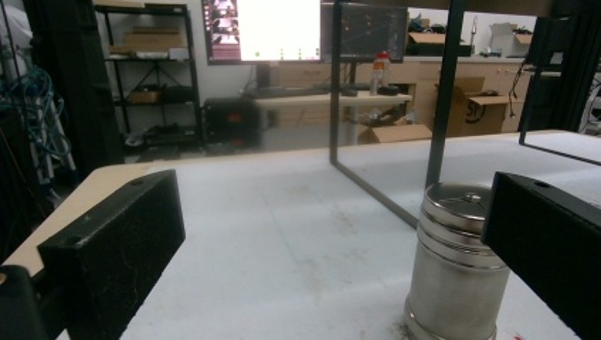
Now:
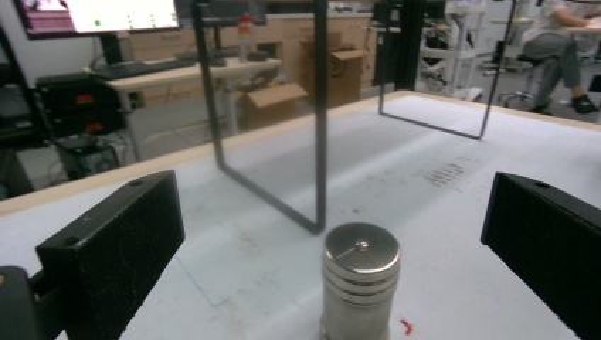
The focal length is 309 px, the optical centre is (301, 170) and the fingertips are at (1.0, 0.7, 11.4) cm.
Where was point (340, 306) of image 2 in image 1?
[435, 267]
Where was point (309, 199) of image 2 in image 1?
[417, 200]
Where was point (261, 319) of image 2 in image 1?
[340, 285]
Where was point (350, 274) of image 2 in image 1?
[454, 218]
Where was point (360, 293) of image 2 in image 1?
[464, 248]
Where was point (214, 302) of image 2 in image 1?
[298, 259]
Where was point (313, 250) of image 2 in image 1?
[410, 241]
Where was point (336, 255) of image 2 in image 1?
[438, 199]
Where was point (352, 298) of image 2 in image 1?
[452, 254]
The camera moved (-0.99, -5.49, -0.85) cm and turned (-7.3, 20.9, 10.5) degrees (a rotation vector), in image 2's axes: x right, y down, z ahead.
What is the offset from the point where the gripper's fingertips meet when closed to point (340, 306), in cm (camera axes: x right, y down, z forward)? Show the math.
Match in image 1: (435, 267)
Lens distortion: small
Corrected for the turn = (435, 267) rotated by (7.3, -20.9, -10.5) degrees = (323, 205)
Parallax in y = 205 − 306 = -101 px
Pixels from centre = 205 − 170 = 35 px
Depth = (focal length × move down − pixels from centre × move ahead) / parallax = (309 × (-5.49) − 35 × (-0.85)) / (-101) = (-1696.41 − (-29.75)) / (-101) = -1666.66 / (-101) = 16.5 cm
Right of the camera = (x − centre x) × depth / focal length = (340 − 301) × 16.5 / 309 = 2.1 cm
Down from the camera = (y − centre y) × depth / focal length = (306 − 170) × 16.5 / 309 = 7.3 cm
Offset = (right, down, depth) − fingertips = (2.1, 7.3, 16.5) − (1.0, 0.7, 11.4) = (1.1, 6.6, 5.1) cm
If I closed now, would that point be between the fingertips? no
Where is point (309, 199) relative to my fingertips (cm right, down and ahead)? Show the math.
Match in image 1: (417, 200)
Lens distortion: small
Corrected for the turn = (417, 200) rotated by (7.3, -20.9, -10.5) degrees = (299, 149)
Parallax in y = 149 − 199 = -50 px
Pixels from centre = 149 − 170 = -21 px
Depth = (focal length × move down − pixels from centre × move ahead) / parallax = (309 × (-5.49) − (-21) × (-0.85)) / (-50) = (-1696.41 − 17.85) / (-50) = -1714.26 / (-50) = 34.3 cm
Right of the camera = (x − centre x) × depth / focal length = (309 − 301) × 34.3 / 309 = 0.9 cm
Down from the camera = (y − centre y) × depth / focal length = (199 − 170) × 34.3 / 309 = 3.2 cm
Offset = (right, down, depth) − fingertips = (0.9, 3.2, 34.3) − (1.0, 0.7, 11.4) = (-0.1, 2.5, 22.9) cm
If I closed now, would that point be between the fingertips? no
